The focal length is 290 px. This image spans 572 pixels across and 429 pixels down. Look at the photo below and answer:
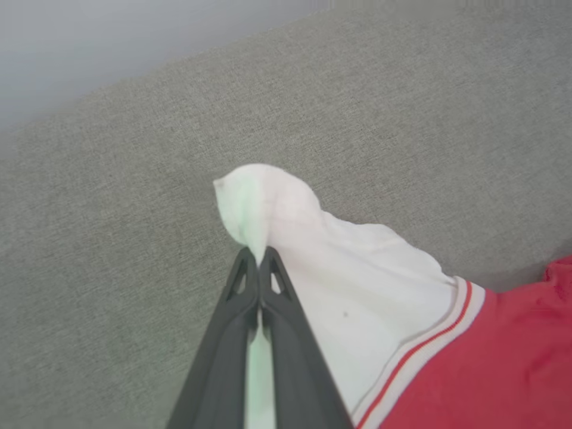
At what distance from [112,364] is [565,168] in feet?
1.071

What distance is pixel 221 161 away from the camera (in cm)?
18.8

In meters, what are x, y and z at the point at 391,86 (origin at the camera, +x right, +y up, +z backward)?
(0.077, 0.094, -0.216)

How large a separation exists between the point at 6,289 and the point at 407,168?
26.2 cm

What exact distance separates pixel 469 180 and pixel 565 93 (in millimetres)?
129

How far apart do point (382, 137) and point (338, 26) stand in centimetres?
10.4

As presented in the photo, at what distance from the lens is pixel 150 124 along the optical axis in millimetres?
191

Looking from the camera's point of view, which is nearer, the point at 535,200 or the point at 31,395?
the point at 31,395

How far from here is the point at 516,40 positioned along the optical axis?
24.5cm

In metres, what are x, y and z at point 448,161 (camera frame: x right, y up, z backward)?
(0.110, 0.036, -0.205)

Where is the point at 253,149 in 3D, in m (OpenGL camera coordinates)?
(-0.022, 0.043, -0.192)

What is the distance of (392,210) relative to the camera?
192mm

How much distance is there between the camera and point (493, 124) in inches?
8.53

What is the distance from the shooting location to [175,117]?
0.194 metres

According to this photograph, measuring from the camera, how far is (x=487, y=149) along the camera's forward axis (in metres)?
0.211

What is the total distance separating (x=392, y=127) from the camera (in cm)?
20.7

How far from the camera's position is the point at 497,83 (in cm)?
22.8

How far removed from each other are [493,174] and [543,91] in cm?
9.5

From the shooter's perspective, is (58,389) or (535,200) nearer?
(58,389)

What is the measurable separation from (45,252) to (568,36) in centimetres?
44.7
